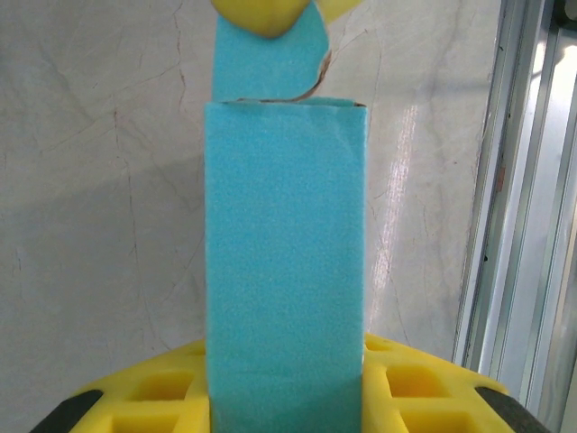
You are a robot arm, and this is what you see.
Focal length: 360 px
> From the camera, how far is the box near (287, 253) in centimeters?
Roughly 6.4 cm
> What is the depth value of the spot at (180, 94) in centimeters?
Roughly 25.5 cm
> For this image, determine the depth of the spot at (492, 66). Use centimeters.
Roughly 28.0 cm
